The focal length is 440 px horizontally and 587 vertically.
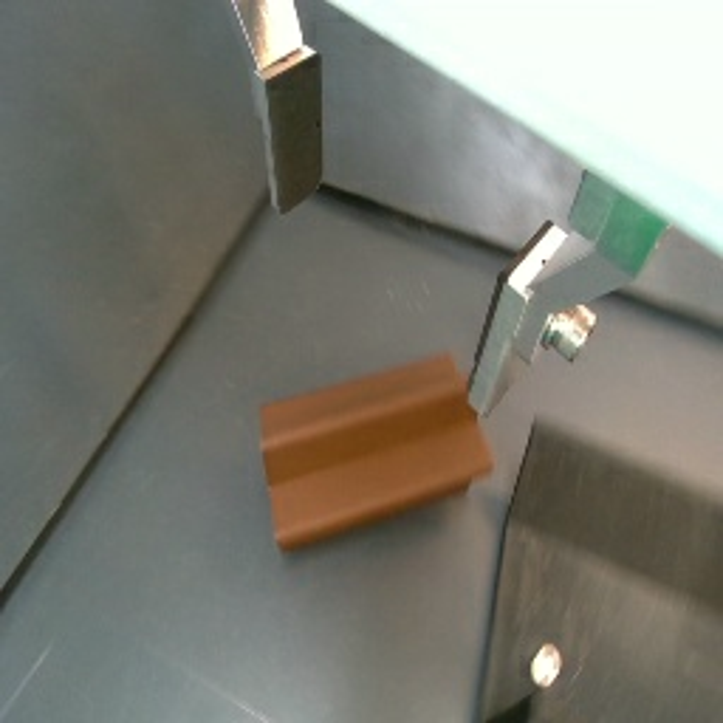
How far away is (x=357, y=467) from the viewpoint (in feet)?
0.65

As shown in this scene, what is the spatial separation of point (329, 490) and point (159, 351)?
0.434 ft

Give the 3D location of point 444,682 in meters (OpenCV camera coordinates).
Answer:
(0.040, 0.103, 0.190)

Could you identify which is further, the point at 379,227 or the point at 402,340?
the point at 379,227

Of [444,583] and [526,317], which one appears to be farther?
[444,583]

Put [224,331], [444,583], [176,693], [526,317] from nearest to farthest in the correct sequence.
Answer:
[526,317] → [176,693] → [444,583] → [224,331]

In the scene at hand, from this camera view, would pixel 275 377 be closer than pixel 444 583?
No

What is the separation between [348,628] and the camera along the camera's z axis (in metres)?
0.20

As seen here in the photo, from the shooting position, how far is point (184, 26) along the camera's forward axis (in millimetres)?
293

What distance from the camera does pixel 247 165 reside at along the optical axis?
32.0 centimetres

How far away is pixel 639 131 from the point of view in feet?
0.20

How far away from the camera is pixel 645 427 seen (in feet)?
0.82

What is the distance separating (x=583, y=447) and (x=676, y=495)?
0.04m

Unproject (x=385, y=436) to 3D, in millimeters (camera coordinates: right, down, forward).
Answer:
(15, 24, 198)

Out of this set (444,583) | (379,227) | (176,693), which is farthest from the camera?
(379,227)

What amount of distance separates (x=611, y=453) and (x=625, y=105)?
0.17 m

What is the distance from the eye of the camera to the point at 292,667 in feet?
0.63

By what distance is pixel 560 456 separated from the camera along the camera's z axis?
0.21 meters

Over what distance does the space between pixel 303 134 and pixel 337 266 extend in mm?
154

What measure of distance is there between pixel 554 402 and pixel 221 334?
0.20 meters

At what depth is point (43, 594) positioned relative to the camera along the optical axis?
0.666 ft

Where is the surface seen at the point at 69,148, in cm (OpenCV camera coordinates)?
(-15.2, -8.7, 23.4)

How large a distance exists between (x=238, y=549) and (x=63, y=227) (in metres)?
0.15
